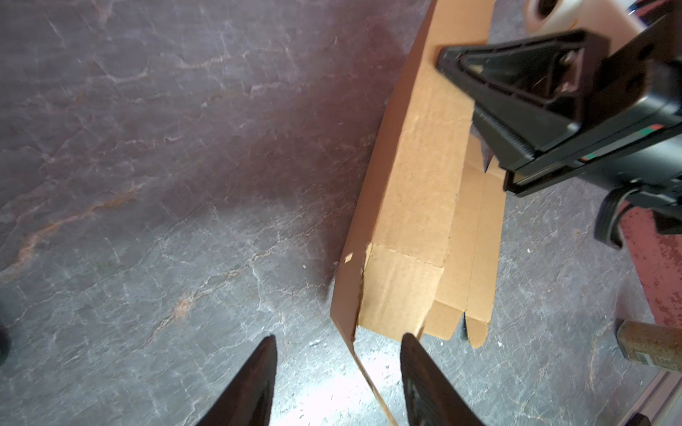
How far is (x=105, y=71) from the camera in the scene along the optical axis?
213 millimetres

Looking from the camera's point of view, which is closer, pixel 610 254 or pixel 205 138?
pixel 205 138

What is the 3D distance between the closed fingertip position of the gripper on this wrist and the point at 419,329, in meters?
0.06

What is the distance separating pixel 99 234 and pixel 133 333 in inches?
3.11

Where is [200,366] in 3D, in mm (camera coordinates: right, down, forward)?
(-116, 122, 201)

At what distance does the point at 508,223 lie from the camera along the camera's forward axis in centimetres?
35.7

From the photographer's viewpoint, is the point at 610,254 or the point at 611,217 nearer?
the point at 611,217

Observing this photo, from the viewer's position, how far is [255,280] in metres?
0.23

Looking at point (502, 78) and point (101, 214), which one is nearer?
point (502, 78)

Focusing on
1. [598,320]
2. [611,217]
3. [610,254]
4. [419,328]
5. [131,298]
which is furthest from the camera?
[610,254]

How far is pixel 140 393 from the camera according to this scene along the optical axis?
0.19 meters

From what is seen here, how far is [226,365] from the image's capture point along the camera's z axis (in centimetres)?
20.8

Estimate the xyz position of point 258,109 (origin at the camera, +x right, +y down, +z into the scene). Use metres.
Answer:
(-0.085, -0.101, 0.255)

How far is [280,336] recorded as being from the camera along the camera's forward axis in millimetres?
226

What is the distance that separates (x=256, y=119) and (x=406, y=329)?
0.756 ft

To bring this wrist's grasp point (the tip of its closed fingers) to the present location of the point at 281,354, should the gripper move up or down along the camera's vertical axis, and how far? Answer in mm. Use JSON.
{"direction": "down", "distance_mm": 74}

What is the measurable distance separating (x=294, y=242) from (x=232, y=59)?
0.634 feet

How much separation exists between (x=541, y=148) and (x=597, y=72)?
4.3 centimetres

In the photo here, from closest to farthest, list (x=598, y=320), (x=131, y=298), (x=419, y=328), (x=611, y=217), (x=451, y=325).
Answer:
(x=419, y=328) → (x=611, y=217) → (x=131, y=298) → (x=451, y=325) → (x=598, y=320)

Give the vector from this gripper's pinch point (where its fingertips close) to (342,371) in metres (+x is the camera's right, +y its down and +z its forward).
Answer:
(0.005, 0.099, 0.146)

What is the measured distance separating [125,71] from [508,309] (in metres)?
0.51

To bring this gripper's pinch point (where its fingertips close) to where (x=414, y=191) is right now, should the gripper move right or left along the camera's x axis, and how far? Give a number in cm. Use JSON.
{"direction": "right", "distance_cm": 4.1}

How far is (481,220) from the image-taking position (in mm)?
331

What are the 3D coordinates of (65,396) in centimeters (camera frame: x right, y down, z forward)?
(-19.6, 12.4, 17.2)

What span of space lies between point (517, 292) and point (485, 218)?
111 millimetres

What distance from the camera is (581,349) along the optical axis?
36.6cm

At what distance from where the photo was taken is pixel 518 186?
7.03 inches
